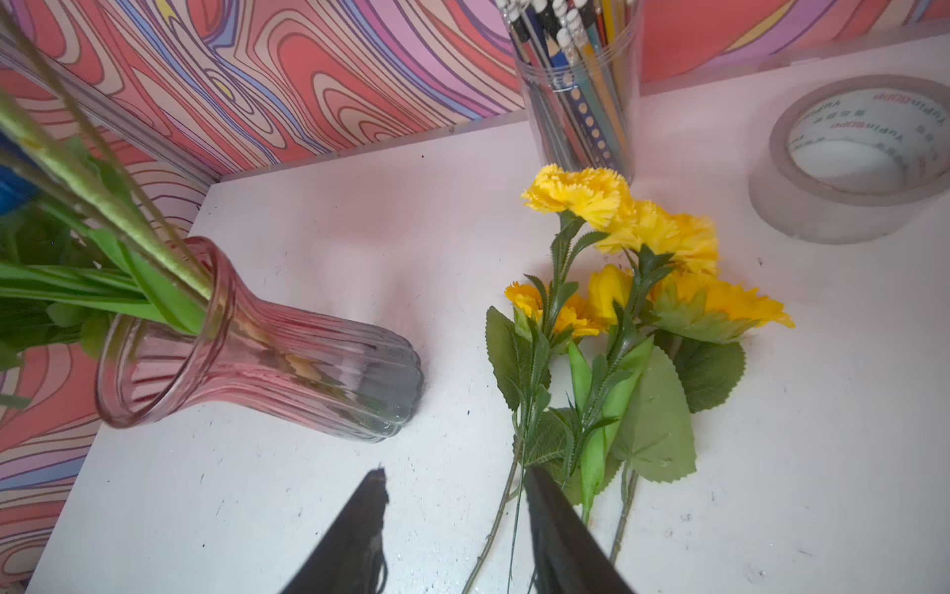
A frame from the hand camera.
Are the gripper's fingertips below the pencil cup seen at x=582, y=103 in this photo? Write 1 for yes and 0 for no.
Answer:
1
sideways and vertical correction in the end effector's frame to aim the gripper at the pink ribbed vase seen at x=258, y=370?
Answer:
left 12.4 cm, down 4.0 cm
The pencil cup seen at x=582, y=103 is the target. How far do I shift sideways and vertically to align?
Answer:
right 8.6 cm, up 9.7 cm
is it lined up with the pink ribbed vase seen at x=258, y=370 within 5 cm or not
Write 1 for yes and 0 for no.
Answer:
0
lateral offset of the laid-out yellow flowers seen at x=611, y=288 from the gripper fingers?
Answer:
right 11.2 cm
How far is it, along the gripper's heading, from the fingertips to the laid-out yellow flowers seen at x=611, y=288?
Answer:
16.2 cm
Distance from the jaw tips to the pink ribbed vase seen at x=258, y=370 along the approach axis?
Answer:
9.9 cm
